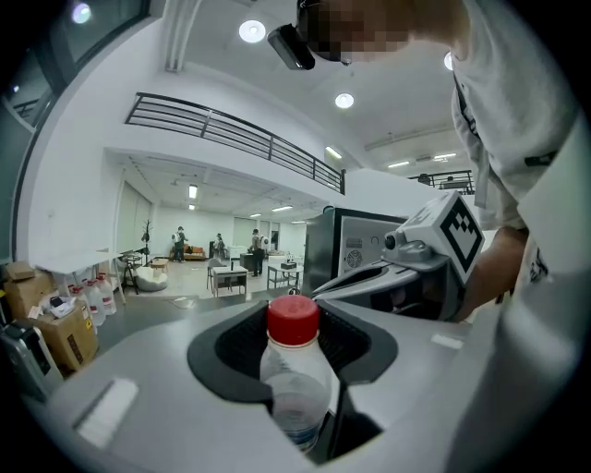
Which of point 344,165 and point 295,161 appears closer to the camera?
point 295,161

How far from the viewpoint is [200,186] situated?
343.1 cm

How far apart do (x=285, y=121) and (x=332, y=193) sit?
8.611 ft

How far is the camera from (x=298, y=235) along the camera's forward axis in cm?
725.4

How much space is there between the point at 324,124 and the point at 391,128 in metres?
2.779

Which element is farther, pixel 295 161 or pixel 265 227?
pixel 265 227

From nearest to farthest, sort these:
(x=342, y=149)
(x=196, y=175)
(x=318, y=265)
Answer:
(x=318, y=265)
(x=196, y=175)
(x=342, y=149)

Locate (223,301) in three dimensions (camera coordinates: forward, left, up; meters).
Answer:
(2.162, 1.173, -1.194)

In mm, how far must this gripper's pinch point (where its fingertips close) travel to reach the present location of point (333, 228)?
317

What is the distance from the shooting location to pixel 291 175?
3238 mm

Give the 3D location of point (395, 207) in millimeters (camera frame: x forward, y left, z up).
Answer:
(3427, -2989, 744)

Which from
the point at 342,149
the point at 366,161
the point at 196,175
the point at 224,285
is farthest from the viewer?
the point at 366,161

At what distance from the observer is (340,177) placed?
4.875 metres

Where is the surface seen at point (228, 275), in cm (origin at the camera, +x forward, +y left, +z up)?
(237.8, 114.7, -77.9)

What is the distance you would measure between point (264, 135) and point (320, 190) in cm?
213.8

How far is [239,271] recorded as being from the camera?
8.295 ft

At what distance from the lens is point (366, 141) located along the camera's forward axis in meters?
5.050

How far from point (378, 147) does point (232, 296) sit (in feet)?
25.139

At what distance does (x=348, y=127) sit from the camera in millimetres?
4504

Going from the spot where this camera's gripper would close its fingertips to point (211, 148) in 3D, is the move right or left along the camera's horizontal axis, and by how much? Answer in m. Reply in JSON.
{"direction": "left", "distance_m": 1.437}

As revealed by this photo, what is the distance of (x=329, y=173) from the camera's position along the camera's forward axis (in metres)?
4.435

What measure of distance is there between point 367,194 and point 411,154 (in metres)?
4.282

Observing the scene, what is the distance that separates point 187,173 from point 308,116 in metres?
4.037

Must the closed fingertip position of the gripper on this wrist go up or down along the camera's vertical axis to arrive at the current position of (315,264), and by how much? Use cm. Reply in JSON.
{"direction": "down", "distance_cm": 6.9}

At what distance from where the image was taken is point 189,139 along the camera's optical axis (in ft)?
5.959

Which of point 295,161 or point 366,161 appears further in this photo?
point 366,161

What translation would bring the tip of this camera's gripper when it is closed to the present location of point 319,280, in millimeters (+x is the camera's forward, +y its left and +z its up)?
(365, -90, -113)
